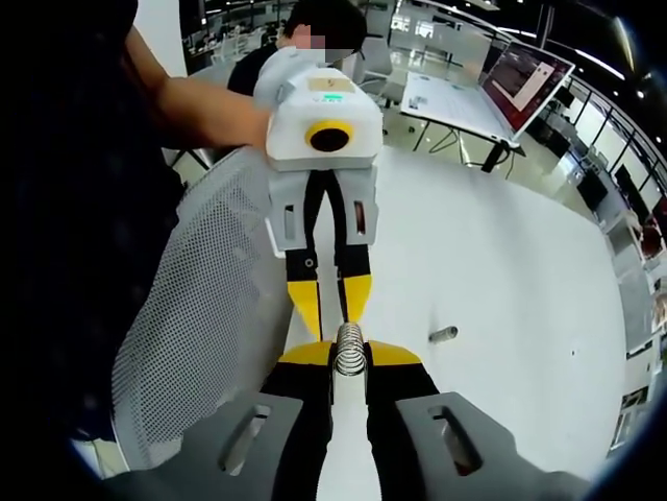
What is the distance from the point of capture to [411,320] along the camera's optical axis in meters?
0.283

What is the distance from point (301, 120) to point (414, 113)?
354mm

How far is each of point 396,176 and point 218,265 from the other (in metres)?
0.375

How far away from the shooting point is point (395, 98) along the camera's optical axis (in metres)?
1.677

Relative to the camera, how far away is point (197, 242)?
0.604ft

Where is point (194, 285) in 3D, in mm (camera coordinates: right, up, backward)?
(-145, -38, -180)

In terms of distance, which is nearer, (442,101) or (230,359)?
(230,359)

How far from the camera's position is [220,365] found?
0.199m

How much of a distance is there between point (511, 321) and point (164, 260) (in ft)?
1.575

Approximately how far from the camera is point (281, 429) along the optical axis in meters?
0.042

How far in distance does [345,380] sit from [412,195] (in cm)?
34.4

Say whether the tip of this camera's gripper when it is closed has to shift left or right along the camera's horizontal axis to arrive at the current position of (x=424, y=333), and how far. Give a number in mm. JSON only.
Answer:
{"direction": "right", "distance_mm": 110}

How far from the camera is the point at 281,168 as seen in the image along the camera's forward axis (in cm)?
14.5

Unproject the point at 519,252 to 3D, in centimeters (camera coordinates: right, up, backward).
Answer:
(37.7, -1.1, -35.9)

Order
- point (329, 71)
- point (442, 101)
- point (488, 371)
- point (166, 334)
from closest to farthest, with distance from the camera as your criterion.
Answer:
point (329, 71)
point (166, 334)
point (488, 371)
point (442, 101)

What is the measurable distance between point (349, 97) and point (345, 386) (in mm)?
285

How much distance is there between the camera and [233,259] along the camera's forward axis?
23.4 cm

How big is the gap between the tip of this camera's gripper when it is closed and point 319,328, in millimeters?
34

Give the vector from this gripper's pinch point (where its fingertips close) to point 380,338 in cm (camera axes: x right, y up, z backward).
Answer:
(4.7, -5.8, -14.4)

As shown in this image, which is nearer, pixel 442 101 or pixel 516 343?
pixel 516 343

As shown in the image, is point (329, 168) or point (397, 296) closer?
point (329, 168)

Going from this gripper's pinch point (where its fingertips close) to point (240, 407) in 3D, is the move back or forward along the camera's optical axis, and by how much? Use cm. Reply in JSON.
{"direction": "back", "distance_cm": 7.7}

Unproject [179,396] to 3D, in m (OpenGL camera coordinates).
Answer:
(-0.164, -0.151, -0.138)

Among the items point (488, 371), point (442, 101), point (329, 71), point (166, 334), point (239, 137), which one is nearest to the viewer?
point (329, 71)

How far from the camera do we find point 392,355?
0.089m

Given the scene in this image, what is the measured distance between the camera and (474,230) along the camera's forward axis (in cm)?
37.9

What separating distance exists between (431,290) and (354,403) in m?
0.194
